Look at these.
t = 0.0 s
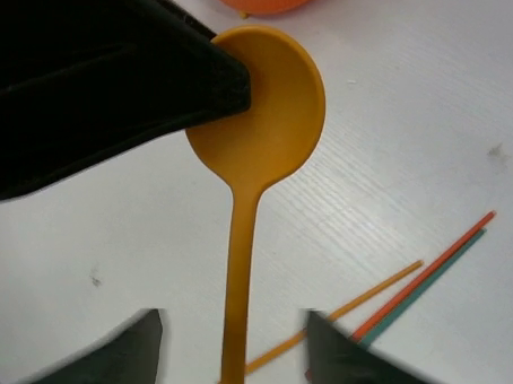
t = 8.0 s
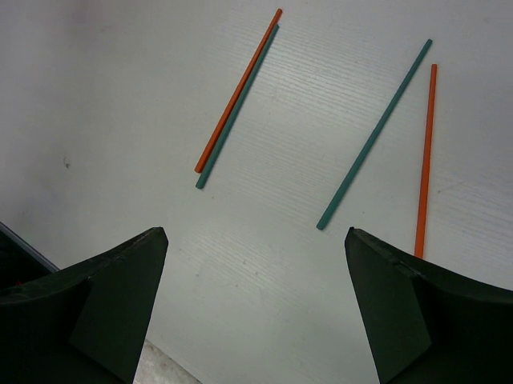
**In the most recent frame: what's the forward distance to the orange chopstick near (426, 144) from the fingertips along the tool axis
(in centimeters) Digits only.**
12

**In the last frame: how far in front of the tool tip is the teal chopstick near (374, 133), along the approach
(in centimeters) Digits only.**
14

